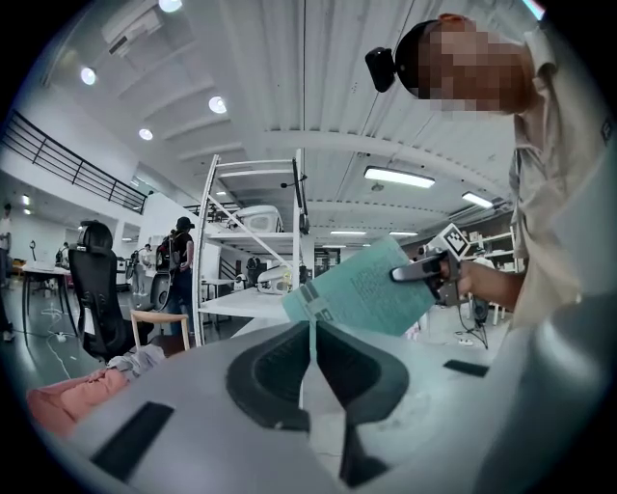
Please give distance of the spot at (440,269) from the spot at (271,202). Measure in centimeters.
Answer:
about 133.7 cm
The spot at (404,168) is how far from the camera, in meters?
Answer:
about 2.075 m
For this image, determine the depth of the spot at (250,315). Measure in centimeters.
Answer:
about 71.1 cm
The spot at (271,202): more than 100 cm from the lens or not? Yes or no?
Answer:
yes
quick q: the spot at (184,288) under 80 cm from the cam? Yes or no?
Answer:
no
